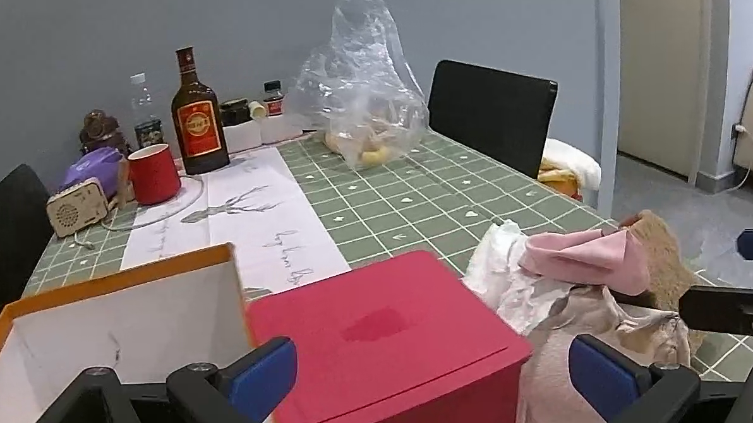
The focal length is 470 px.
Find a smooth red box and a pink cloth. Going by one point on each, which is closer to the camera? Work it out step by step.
Smooth red box: at (407, 367), depth ≈ 20.0 cm
Pink cloth: at (596, 259), depth ≈ 31.0 cm
Compare the depths: 20.0 < 31.0
Closer: smooth red box
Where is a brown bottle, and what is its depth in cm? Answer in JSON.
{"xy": [196, 105], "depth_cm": 80.2}
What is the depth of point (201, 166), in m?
0.847
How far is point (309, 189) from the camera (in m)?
0.720
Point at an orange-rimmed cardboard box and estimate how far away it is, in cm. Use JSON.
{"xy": [144, 321], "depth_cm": 31.3}
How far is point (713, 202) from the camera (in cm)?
234.0
